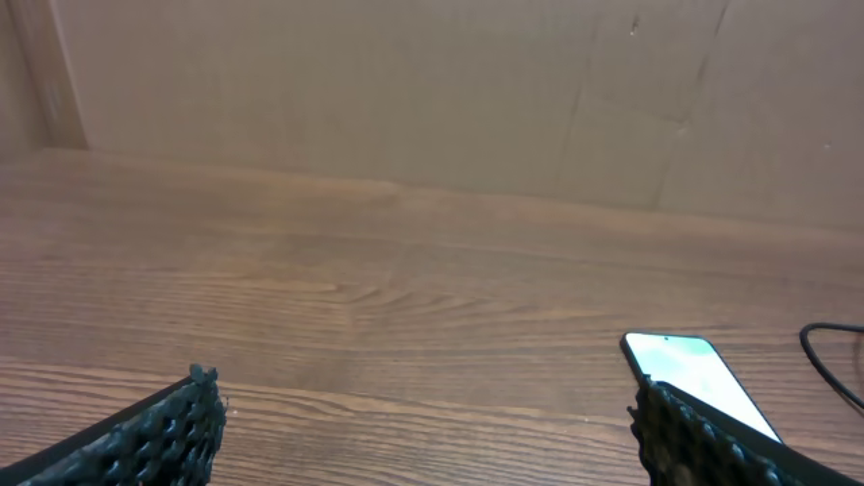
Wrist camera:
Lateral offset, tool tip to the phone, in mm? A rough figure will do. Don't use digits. One hundred ninety-six millimetres to the right
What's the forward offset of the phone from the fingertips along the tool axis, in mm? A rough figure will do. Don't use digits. Two hundred millimetres
